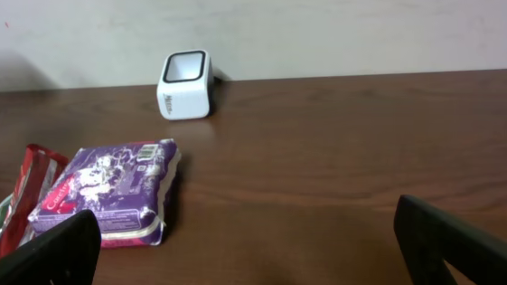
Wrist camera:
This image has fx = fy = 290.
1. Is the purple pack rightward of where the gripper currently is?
No.
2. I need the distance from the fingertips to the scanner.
Approximately 412 millimetres.
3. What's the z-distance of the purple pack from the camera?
Approximately 288 millimetres.
